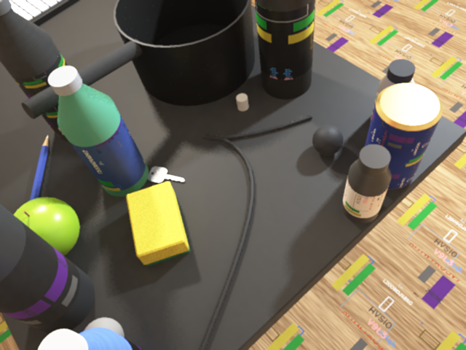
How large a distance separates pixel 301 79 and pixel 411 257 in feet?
2.40

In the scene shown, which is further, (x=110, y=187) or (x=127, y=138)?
(x=110, y=187)

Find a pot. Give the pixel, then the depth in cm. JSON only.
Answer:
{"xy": [175, 65], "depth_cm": 55.8}

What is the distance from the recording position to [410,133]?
414 millimetres

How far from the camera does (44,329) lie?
17.36 inches

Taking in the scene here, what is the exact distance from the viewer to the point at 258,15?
0.52 m

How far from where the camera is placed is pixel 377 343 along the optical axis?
99.1 cm

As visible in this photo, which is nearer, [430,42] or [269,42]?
[269,42]

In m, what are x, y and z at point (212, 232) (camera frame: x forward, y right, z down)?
(0.506, -0.025, 0.072)

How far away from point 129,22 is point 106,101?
0.800 feet

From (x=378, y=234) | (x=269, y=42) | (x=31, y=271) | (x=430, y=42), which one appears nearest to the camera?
(x=31, y=271)

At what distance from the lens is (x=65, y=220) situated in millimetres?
478

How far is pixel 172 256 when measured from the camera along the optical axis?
0.49 m

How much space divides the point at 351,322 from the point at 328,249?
644 millimetres

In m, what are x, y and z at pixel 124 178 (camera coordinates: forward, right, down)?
(0.522, -0.138, 0.004)

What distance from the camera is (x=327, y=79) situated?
0.62m

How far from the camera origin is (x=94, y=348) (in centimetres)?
29.5

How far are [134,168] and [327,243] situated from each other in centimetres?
25.8
